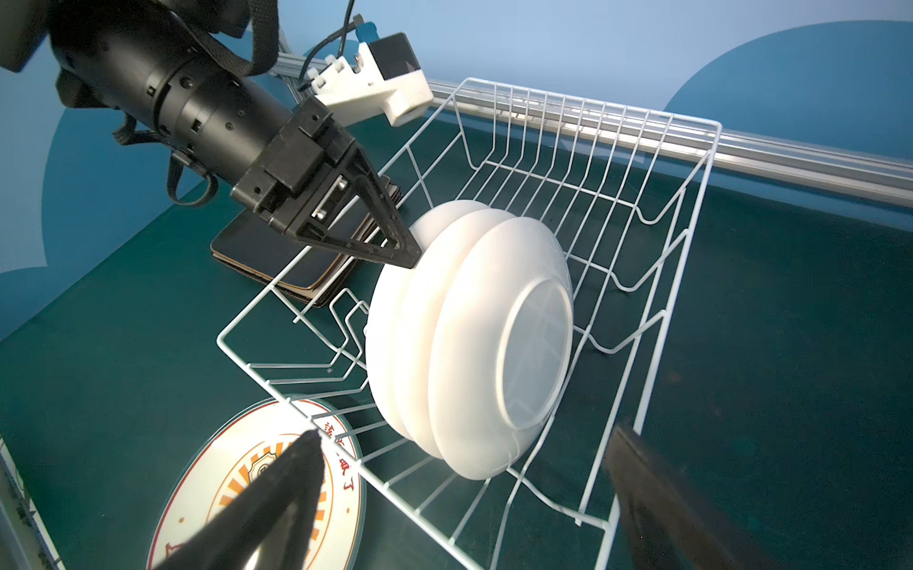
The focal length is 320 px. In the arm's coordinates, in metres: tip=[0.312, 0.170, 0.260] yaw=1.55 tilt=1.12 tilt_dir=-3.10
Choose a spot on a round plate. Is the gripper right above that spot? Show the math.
Round plate: pixel (252, 440)
Where the gripper would land: (492, 504)
Gap right in the picture ≈ -0.250 m
Gap up in the picture ≈ 0.051 m
Picture right, in the arm's axes = (cos(yaw), sin(yaw)) = (cos(1.55), sin(1.55)) = (0.021, 1.000)
Picture up, in the arm's axes = (-sin(yaw), cos(yaw)) = (-1.000, 0.021)
Move = gap right · picture right + gap up · picture up = -0.250 · (0.021, 1.000) + 0.051 · (-1.000, 0.021) = (-0.056, -0.249) m
Goal = tip + move = (0.312, 0.170) + (-0.056, -0.249) = (0.256, -0.079) m
Distance to move = √((-0.056)² + (-0.249)²) = 0.255 m
Lined up (within 0.02 m)? 0.255 ≥ 0.02, so no
